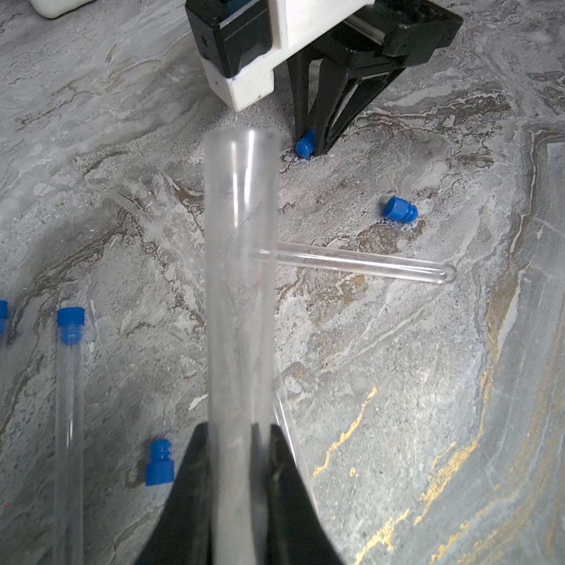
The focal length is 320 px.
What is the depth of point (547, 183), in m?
0.26
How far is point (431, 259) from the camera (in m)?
0.23
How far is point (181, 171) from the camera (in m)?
0.26
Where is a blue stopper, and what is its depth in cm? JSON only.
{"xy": [160, 469], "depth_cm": 17.7}
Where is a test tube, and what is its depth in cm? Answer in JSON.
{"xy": [302, 255], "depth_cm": 23.5}
